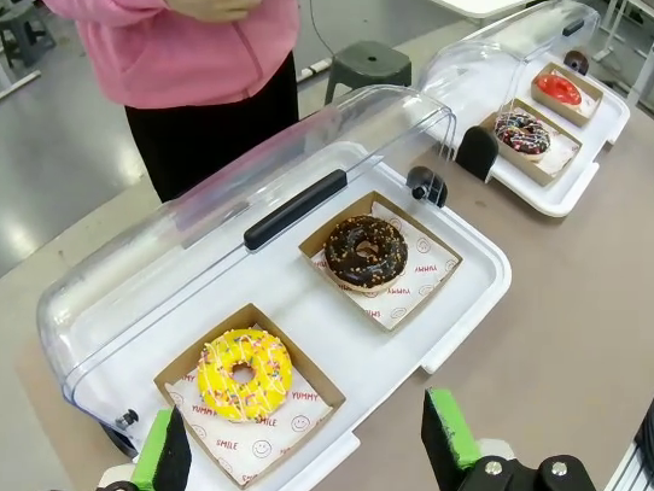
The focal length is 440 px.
Q1. Does a 170 mm opening suffice to grasp the yellow donut at column 252, row 401 across its width? Yes or no?
A1. Yes.

Q2. From where the camera stands, is the stool at column 366, row 63 or the display case at column 486, row 75 closer?
A2. The display case.

Q3. Please tell me the depth of the cardboard tray at column 247, row 316 as seen from the camera. Roughly is fine.
A3. 455 mm.

